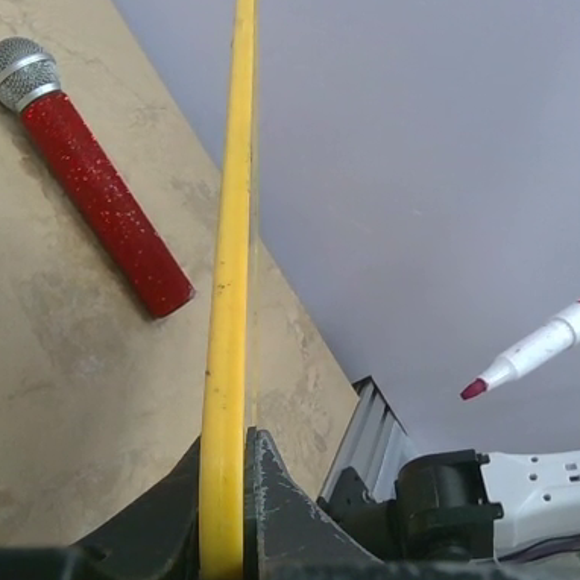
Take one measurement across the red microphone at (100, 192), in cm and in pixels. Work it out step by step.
True span ≈ 22.8 cm
Opposite edges: (0, 41), (178, 308)
Span in pixels = √((178 - 0)² + (308 - 41)²) = 321 px
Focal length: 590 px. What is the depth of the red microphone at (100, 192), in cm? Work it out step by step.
Distance from the camera = focal length × true span / span in pixels = 590 × 22.8 / 321 = 41.9 cm
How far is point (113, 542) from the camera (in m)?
0.08
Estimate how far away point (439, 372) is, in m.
0.77
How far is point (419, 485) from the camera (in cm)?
48.5
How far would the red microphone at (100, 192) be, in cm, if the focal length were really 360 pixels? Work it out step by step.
Distance from the camera = focal length × true span / span in pixels = 360 × 22.8 / 321 = 25.6 cm
